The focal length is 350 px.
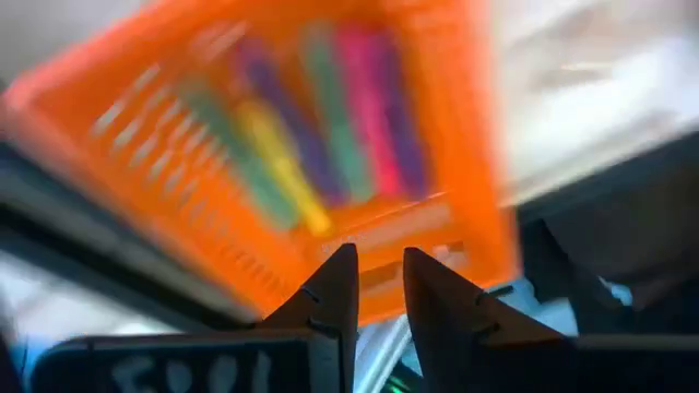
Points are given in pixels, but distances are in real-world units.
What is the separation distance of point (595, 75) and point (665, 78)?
0.112ft

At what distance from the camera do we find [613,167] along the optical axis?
192mm

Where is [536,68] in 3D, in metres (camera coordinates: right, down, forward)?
(0.078, -0.056, 0.148)

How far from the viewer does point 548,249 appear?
0.237 meters

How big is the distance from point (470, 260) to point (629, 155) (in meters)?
0.114

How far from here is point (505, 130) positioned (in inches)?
6.65

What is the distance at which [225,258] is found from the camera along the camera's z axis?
14.3 cm

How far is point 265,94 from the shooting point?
14.2cm

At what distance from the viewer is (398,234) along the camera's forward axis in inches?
7.02

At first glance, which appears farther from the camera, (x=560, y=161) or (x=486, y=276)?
(x=560, y=161)

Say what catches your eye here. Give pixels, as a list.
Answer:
- orange tray (132, 207)

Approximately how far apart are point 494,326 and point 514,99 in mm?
127

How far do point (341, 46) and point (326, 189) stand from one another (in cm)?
6.9

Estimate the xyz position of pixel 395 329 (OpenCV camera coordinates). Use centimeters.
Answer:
(2.6, 7.7, 20.9)

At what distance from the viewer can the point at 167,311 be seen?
0.215 metres

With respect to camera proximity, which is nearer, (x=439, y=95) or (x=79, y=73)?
(x=79, y=73)

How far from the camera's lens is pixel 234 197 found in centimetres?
15.3

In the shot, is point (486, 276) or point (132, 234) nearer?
point (486, 276)
